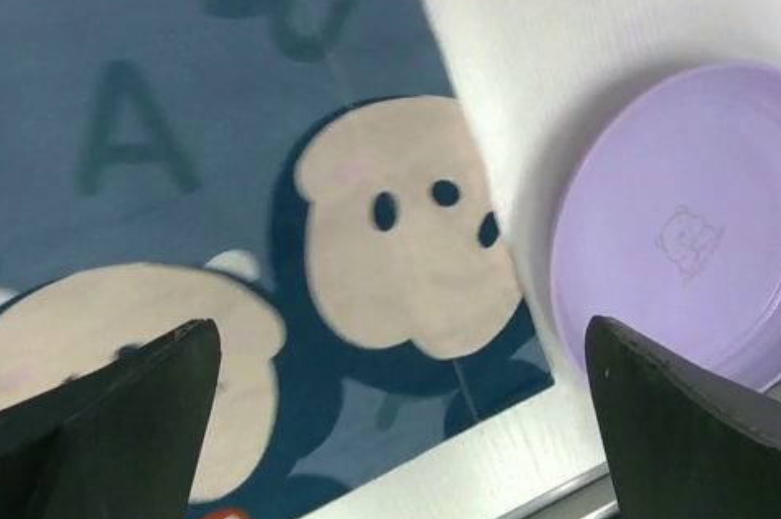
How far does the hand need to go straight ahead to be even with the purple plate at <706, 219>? about 173 mm
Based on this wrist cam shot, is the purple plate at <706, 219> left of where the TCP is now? no
